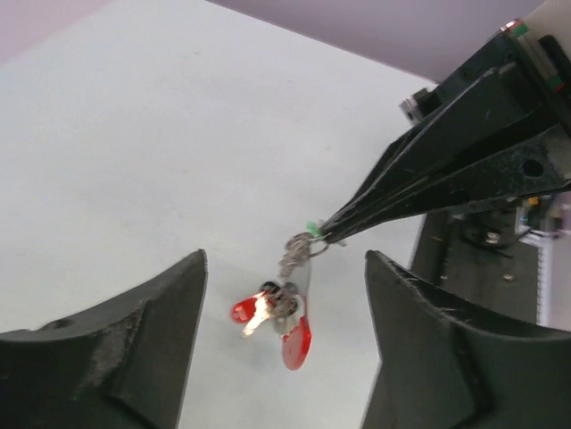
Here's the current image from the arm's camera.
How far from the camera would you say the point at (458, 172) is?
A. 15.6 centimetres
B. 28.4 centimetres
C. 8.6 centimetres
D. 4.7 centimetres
A

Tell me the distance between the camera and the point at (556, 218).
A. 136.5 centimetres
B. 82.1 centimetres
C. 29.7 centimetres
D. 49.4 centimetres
D

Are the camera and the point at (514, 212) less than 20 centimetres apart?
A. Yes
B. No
B

